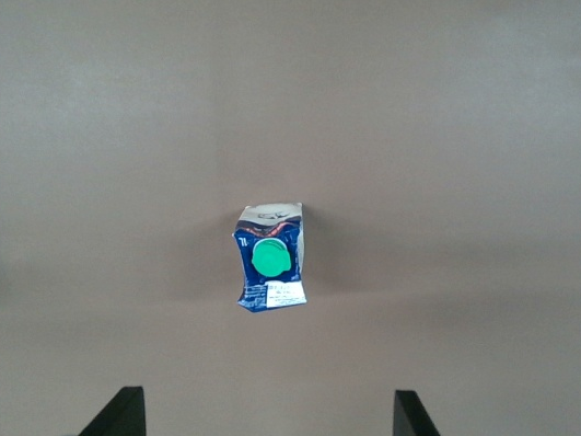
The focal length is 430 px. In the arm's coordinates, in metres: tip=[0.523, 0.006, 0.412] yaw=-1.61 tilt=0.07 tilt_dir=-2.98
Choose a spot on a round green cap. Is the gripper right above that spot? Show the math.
Round green cap: at (270, 254)
Spot straight below the gripper: (283, 267)
Error right in the picture ≈ -0.010 m
Error up in the picture ≈ 0.012 m
Picture right, in the arm's axes = (cos(yaw), sin(yaw)) = (cos(-1.61), sin(-1.61)) = (-0.039, -0.999)
Picture up, in the arm's axes = (-sin(yaw), cos(yaw)) = (0.999, -0.039)
Move = error right × picture right + error up × picture up = -0.010 × (-0.039, -0.999) + 0.012 × (0.999, -0.039) = (0.012, 0.010) m
Goal = tip + move = (0.523, 0.006) + (0.012, 0.010) = (0.535, 0.016) m
Length of the move = √(0.012² + 0.010²) = 0.016 m
Lined up (within 0.02 m)? 0.016 < 0.02, so yes
